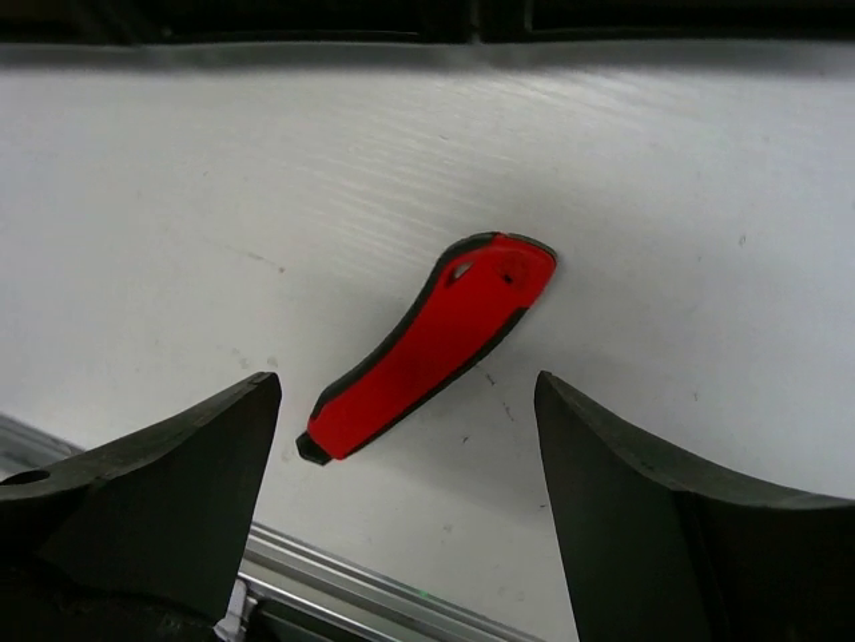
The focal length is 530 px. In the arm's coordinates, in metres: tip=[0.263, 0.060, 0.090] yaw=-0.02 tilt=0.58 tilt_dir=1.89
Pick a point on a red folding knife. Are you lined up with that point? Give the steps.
Red folding knife: pixel (490, 274)
Going straight down, the gripper lands at: (445, 317)
Offset right in the picture ≈ 0.017 m
Offset up in the picture ≈ 0.018 m
Picture right, in the arm's axes = (cos(yaw), sin(yaw)) = (cos(-0.02), sin(-0.02)) = (1.000, -0.020)
Picture up, in the arm's axes = (-sin(yaw), cos(yaw)) = (0.020, 1.000)
Move = offset right × picture right + offset up × picture up = 0.017 × (1.000, -0.020) + 0.018 × (0.020, 1.000) = (0.017, 0.018) m
Target = tip + move = (0.263, 0.060) + (0.017, 0.018) = (0.280, 0.078) m
Length of the move = √(0.017² + 0.018²) = 0.025 m
Lined up (within 0.02 m)? 0.025 ≥ 0.02, so no
